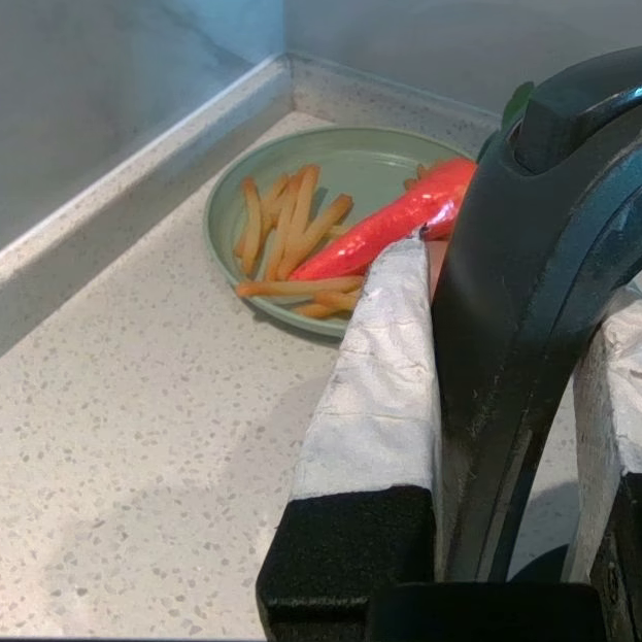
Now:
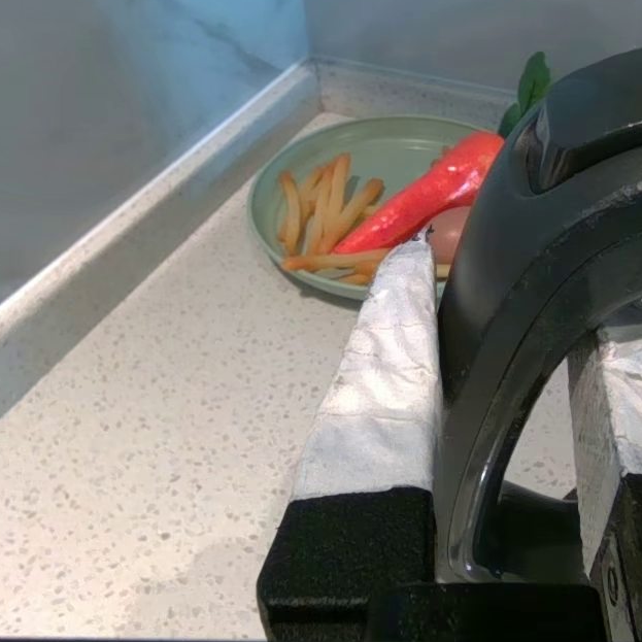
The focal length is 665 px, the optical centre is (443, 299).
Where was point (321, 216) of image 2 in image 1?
[282, 233]
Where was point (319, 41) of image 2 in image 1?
[296, 36]
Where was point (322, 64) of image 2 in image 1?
[297, 61]
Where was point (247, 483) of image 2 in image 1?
[179, 534]
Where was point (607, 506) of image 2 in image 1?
on the gripper
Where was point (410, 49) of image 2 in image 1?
[393, 59]
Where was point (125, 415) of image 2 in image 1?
[48, 445]
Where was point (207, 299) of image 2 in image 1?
[151, 315]
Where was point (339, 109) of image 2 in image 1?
[312, 110]
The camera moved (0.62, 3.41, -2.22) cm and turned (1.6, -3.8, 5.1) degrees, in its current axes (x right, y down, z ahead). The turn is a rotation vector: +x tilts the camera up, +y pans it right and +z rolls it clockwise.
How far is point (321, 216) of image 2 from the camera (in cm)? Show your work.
Match in image 1: (282, 233)
Lens distortion: small
Corrected for the turn = (282, 233) rotated by (-1.6, 3.8, -5.1) degrees = (324, 265)
Shift in y = 265 - 216 = 49 px
Pixels from centre = 265 - 299 = -34 px
Depth = (focal length × move down - pixels from centre × move ahead) / shift = (665 × 3.41 - (-34) × (-2.22)) / 49 = (2267.65 - 75.48) / 49 = 2192.17 / 49 = 44.7 cm
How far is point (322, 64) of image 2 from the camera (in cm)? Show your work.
Match in image 1: (297, 61)
Lens distortion: small
Corrected for the turn = (297, 61) rotated by (-1.6, 3.8, -5.1) degrees = (325, 96)
Shift in y = 96 - 64 = 32 px
Pixels from centre = 96 - 299 = -203 px
Depth = (focal length × move down - pixels from centre × move ahead) / shift = (665 × 3.41 - (-203) × (-2.22)) / 32 = (2267.65 - 450.66) / 32 = 1816.99 / 32 = 56.8 cm
